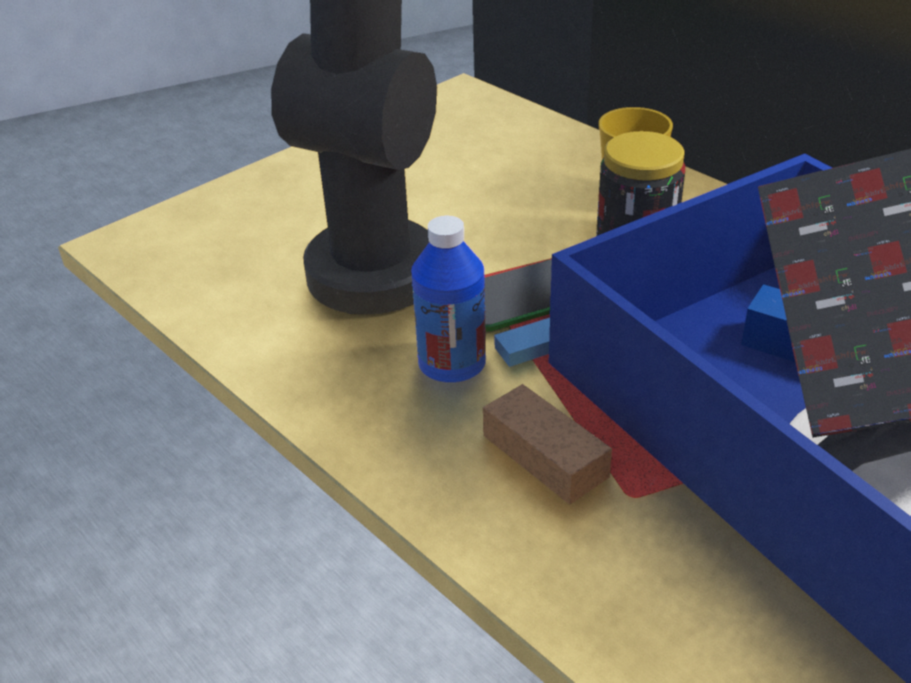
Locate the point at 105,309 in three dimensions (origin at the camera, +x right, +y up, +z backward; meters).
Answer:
(-0.894, 0.083, -2.641)

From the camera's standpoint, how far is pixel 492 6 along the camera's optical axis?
300.5 cm

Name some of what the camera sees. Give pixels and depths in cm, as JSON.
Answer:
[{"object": "block", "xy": [524, 342], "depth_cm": 94.8}, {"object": "box", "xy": [547, 443], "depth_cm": 82.0}]

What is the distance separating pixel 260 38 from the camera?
3.71 meters

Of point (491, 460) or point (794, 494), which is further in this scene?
point (491, 460)

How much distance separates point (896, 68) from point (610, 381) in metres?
0.69

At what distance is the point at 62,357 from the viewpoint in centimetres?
249.0

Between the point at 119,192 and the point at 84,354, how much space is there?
2.551ft

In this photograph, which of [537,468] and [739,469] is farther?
[537,468]

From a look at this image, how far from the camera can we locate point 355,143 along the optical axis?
90.8 centimetres

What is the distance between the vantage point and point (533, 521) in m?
0.80

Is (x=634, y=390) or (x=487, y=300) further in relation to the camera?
(x=487, y=300)

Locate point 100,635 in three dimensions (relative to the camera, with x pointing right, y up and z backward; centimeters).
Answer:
(-64.0, -52.9, -186.2)

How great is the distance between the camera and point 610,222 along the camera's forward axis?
1.05 metres

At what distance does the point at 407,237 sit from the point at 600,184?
202 mm

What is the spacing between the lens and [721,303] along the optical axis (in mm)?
1005

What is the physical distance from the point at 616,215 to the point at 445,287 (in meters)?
0.25

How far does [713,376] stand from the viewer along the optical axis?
744 millimetres
